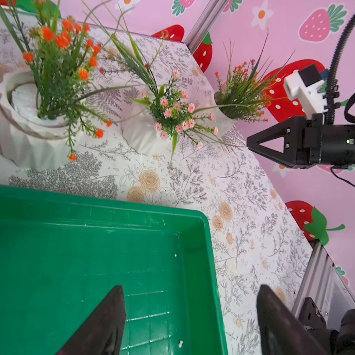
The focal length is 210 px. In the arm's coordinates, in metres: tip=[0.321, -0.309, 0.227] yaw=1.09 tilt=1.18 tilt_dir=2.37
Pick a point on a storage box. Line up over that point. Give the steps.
Storage box: at (81, 254)
Where the gripper would land: (85, 317)
Error right in the image ≈ -0.022 m
Error up in the image ≈ 0.061 m
Image right, in the arm's axes = (cos(yaw), sin(yaw)) = (cos(1.09), sin(1.09)) = (0.462, 0.887)
Image up, in the arm's axes = (-sin(yaw), cos(yaw)) = (-0.887, 0.462)
Move = error right · image right + error up · image up = -0.022 · (0.462, 0.887) + 0.061 · (-0.887, 0.462) = (-0.064, 0.009) m
Goal = tip + move = (0.321, -0.309) + (-0.064, 0.009) = (0.257, -0.300) m
Length of the move = √((-0.064)² + 0.009²) = 0.065 m
Lined up already (within 0.02 m)? 0.065 ≥ 0.02, so no
